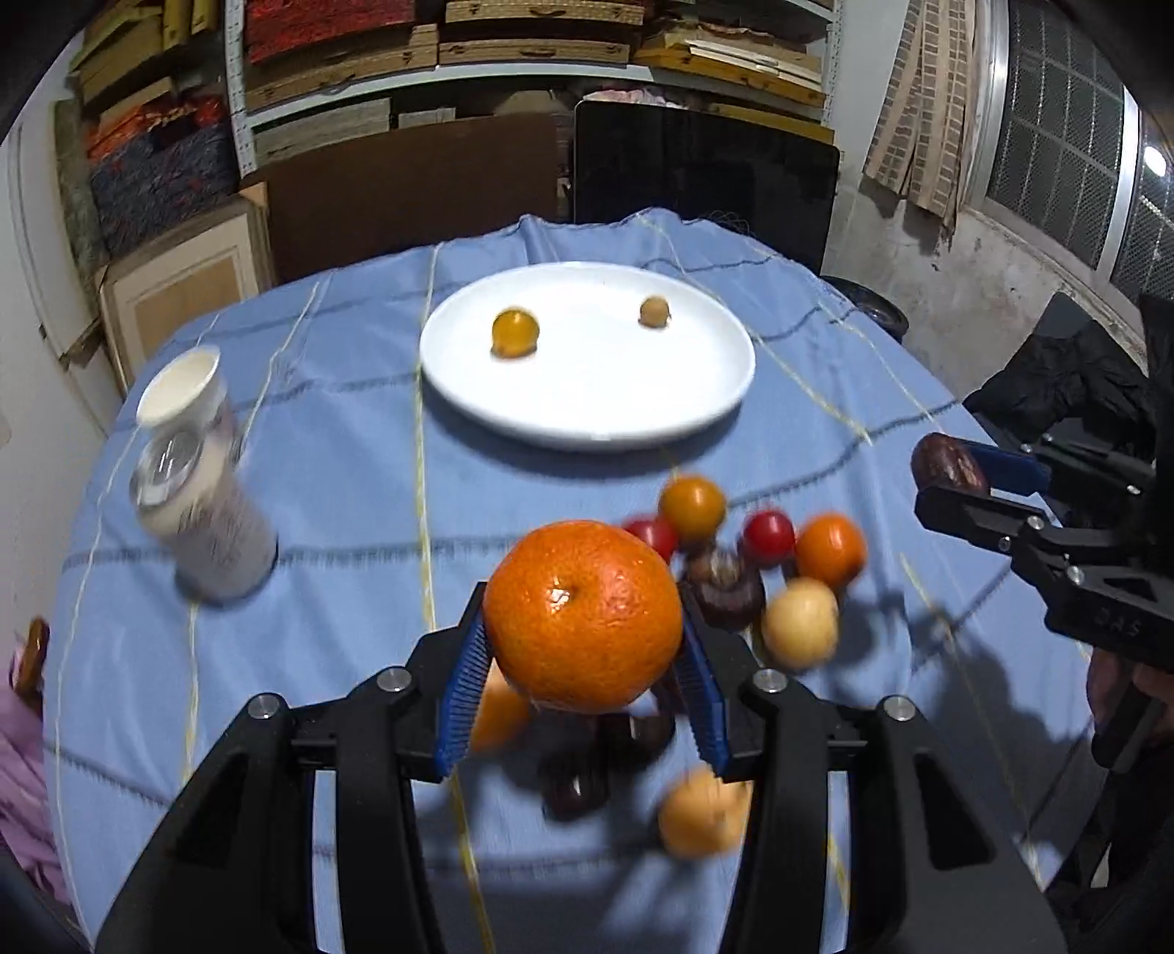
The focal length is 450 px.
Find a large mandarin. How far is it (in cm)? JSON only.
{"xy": [585, 611], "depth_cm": 8.9}
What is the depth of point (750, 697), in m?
0.073
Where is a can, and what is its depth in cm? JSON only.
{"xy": [202, 515], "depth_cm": 16.2}
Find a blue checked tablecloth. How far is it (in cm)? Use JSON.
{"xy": [351, 470], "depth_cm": 27.0}
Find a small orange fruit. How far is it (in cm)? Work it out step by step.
Pixel: (516, 332)
Edge pixels: (491, 332), (538, 334)
Size in pixels = √((538 - 491)² + (334 - 332)²) = 47 px
Physical size ≈ 3.6 cm
Depth = focal length × physical size / size in pixels = 450 × 3.6 / 47 = 34.5 cm
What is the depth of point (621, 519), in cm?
25.8
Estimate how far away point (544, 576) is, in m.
0.094
